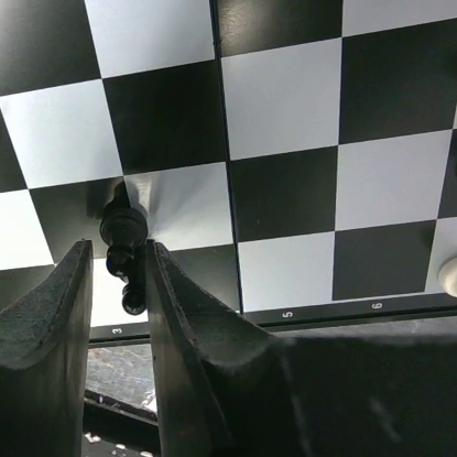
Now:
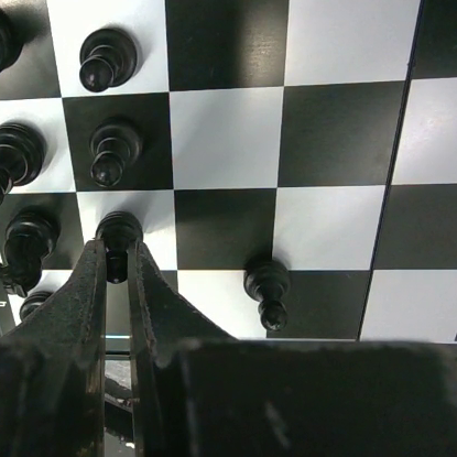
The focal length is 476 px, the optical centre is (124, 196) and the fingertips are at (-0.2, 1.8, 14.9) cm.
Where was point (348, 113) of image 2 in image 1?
[169, 98]
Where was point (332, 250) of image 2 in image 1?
[193, 229]
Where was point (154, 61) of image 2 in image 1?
out of view
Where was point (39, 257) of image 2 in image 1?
out of view
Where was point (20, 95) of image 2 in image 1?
out of view
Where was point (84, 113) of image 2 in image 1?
out of view
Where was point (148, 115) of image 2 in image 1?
out of view
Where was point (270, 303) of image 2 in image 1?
[133, 286]
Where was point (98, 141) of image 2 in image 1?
out of view
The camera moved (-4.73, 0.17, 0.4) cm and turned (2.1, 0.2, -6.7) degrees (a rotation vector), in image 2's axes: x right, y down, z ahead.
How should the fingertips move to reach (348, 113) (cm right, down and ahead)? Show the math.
In image 1: (169, 98)
Lens distortion: small
With the camera's turn undone = (169, 98) rotated by (-2.1, -0.2, 6.7) degrees = (177, 122)
Parallax in x = 177 - 348 = -171 px
Pixels from centre = 177 - 124 = 53 px
Depth = (focal length * move right - pixels from centre * move ahead) / parallax = (476 * (-4.73) - 53 * 0.4) / (-171) = (-2251.48 - 21.2) / (-171) = -2272.68 / (-171) = 13.3 cm
Right of the camera = (x - centre x) * depth / focal length = (348 - 124) * 13.3 / 476 = 6.3 cm
Down from the camera = (y - centre y) * depth / focal length = (113 - 196) * 13.3 / 476 = -2.3 cm
Offset = (right, down, depth) - fingertips = (6.3, -2.3, 13.3) - (-0.2, 1.8, 14.9) = (6.5, -4.1, -1.6) cm
If I closed now, would that point be between the fingertips? no
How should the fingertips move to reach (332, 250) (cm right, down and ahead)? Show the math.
In image 1: (193, 229)
Lens distortion: small
With the camera's turn undone = (193, 229) rotated by (-2.1, -0.2, 6.7) degrees = (186, 254)
Parallax in x = 186 - 332 = -146 px
Pixels from centre = 186 - 124 = 62 px
Depth = (focal length * move right - pixels from centre * move ahead) / parallax = (476 * (-4.73) - 62 * 0.4) / (-146) = (-2251.48 - 24.8) / (-146) = -2276.28 / (-146) = 15.6 cm
Right of the camera = (x - centre x) * depth / focal length = (332 - 124) * 15.6 / 476 = 6.8 cm
Down from the camera = (y - centre y) * depth / focal length = (250 - 196) * 15.6 / 476 = 1.8 cm
Offset = (right, down, depth) - fingertips = (6.8, 1.8, 15.6) - (-0.2, 1.8, 14.9) = (7.0, 0.0, 0.7) cm
If I closed now, would that point be between the fingertips? no
